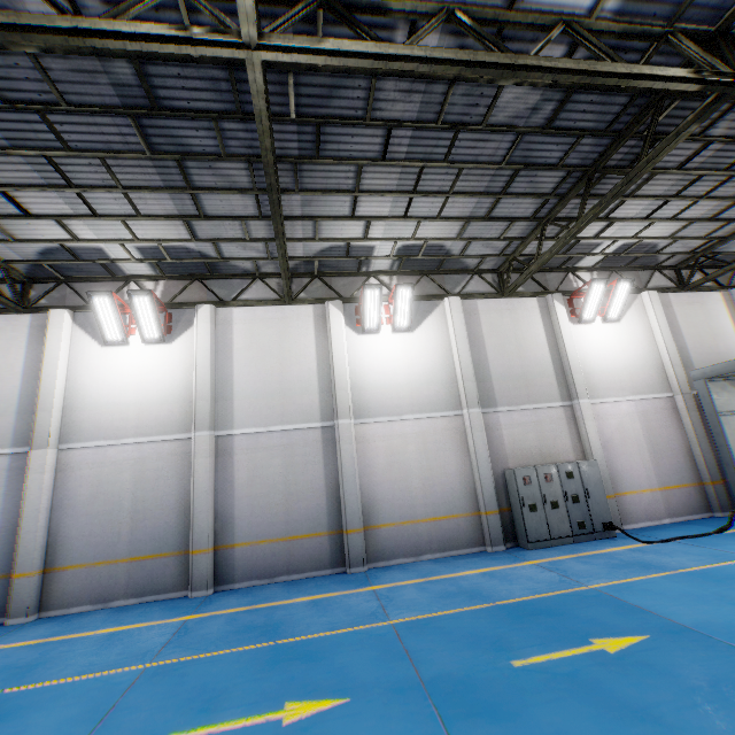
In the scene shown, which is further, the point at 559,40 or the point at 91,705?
the point at 559,40

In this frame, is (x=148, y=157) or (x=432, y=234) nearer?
(x=148, y=157)

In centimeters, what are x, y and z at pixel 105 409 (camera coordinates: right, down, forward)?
(-736, 118, 1031)

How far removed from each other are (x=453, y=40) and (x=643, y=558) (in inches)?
443

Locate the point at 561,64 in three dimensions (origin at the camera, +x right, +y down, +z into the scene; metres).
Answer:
(2.86, -4.47, 5.43)

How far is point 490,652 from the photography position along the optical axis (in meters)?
5.20

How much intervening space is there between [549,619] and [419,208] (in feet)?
30.6

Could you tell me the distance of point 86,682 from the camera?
5.56 meters

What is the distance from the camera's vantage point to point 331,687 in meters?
4.77

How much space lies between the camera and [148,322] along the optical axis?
34.8 ft

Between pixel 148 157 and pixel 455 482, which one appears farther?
pixel 455 482

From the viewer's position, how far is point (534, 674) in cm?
459

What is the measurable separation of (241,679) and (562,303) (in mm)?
13580

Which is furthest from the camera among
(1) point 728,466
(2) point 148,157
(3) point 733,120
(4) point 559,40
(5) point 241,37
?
(1) point 728,466

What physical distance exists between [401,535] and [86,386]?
32.5ft

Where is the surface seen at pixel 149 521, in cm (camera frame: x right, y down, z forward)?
(-576, 408, 972)

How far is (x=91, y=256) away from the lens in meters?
10.4

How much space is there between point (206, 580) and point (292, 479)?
3171 mm

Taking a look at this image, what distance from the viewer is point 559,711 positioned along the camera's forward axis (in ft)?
12.8

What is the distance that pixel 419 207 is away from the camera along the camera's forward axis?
9766 mm

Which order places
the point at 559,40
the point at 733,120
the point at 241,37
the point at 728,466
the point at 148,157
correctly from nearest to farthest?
the point at 241,37, the point at 559,40, the point at 148,157, the point at 733,120, the point at 728,466

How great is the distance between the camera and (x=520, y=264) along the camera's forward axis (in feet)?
43.8

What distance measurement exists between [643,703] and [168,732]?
527 cm
